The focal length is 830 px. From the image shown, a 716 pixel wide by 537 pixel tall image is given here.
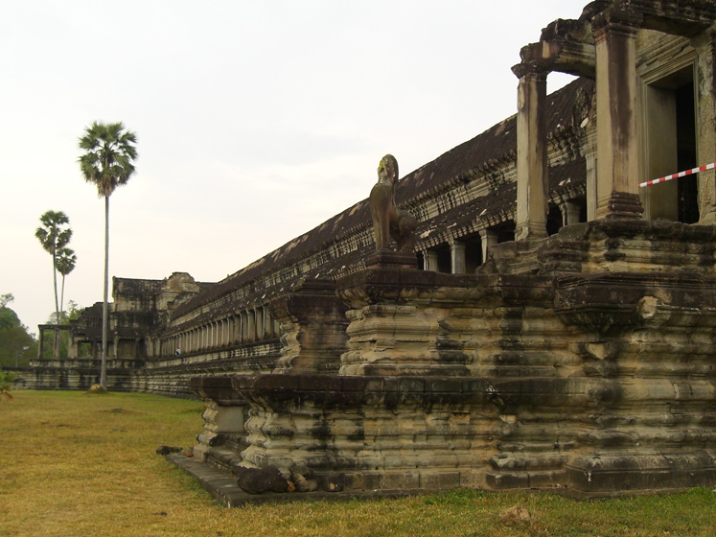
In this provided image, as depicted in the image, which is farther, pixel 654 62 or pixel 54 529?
pixel 654 62

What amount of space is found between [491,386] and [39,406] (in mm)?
25821

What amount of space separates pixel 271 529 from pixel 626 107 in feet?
20.6

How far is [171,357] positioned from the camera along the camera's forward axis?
193 ft

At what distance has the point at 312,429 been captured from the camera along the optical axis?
8528 mm

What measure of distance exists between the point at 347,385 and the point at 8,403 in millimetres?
27841

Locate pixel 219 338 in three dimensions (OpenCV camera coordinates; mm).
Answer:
(-7846, 3925, 46900)

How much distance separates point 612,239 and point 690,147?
4439 mm

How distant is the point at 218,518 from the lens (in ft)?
24.9

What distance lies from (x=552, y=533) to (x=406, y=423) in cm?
238

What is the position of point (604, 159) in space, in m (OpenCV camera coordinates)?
(2.88, -1.27, 9.71)

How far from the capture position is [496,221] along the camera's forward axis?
18.1 m

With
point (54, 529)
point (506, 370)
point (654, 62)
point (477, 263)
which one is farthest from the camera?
point (477, 263)

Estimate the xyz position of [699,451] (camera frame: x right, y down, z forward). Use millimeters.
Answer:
(3590, 1921, 8699)

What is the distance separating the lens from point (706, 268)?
9.50 metres

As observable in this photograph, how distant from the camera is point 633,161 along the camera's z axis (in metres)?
9.66

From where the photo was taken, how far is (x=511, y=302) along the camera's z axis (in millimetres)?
9143

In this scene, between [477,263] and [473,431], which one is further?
[477,263]

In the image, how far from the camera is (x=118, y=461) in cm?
1293

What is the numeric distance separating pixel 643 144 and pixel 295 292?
226 inches

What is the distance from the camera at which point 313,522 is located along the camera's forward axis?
7.20 m

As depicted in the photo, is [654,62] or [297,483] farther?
[654,62]

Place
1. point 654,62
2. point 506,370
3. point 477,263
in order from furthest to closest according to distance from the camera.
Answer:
point 477,263 → point 654,62 → point 506,370
